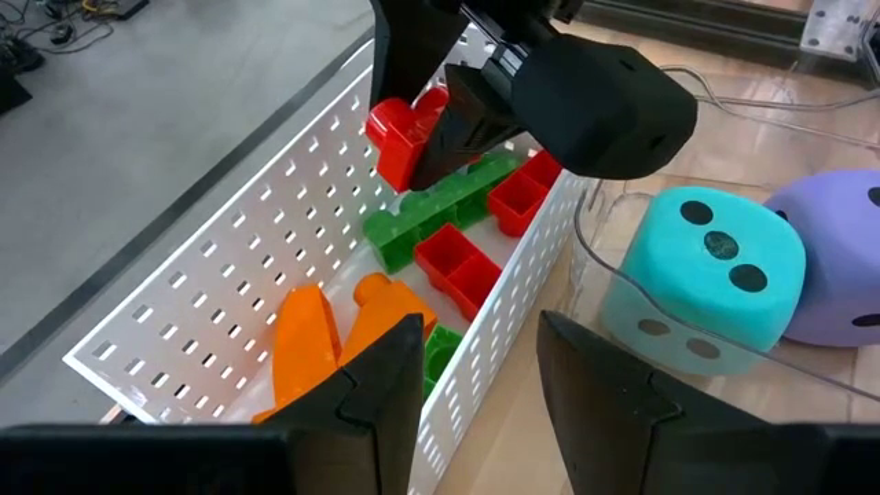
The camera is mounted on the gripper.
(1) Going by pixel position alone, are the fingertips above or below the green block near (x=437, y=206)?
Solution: below
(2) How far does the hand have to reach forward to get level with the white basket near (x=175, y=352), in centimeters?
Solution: 9.5 centimeters
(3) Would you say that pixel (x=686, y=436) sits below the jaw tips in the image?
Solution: yes
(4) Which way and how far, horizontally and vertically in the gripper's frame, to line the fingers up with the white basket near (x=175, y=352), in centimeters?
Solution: left by 14.6 centimeters / down by 6.9 centimeters
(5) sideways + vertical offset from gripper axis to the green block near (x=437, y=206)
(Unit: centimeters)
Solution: left by 1.5 centimeters / down by 2.4 centimeters
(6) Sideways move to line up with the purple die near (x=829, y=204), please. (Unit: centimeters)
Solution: right by 20.1 centimeters
